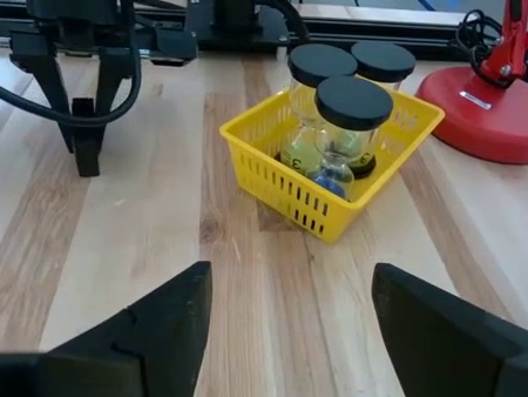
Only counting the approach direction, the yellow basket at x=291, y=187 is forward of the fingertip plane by 156 mm.
